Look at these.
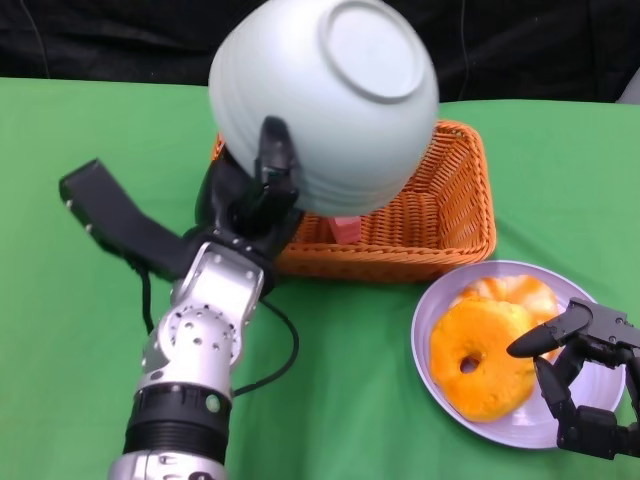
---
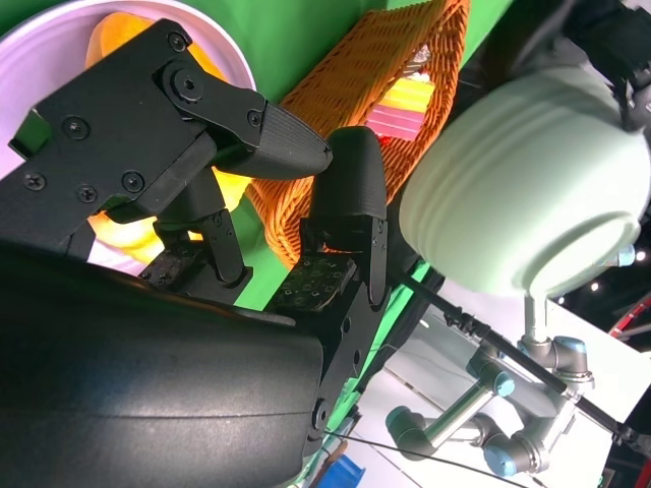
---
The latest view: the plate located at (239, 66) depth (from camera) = 0.9 feet
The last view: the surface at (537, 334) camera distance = 5.2 feet
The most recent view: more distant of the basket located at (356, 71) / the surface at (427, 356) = The surface at (427, 356)
